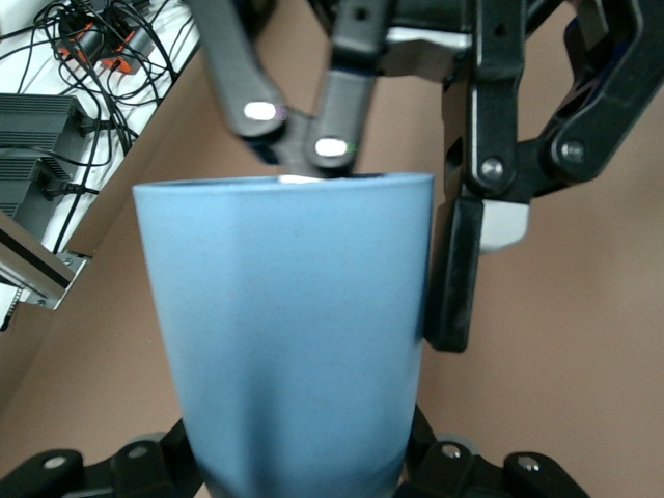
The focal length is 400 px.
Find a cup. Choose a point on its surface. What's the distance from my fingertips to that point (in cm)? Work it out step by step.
Where the fingertips would meet: pixel (310, 405), depth ≈ 16.4 cm
Cup: pixel (286, 284), depth ≈ 8.1 cm
Ahead = object depth - fingertip depth = 8.1 - 16.4 = -8.3 cm
Right of the fingertips ≈ 0.1 cm
Down from the fingertips ≈ -5.6 cm
Total distance = √(ahead² + right² + down²) = √((-8.3)² + 0.1² + (-5.6)²) = 10.0 cm
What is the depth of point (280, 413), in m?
0.09
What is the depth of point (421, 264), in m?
0.10
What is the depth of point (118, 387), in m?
0.45
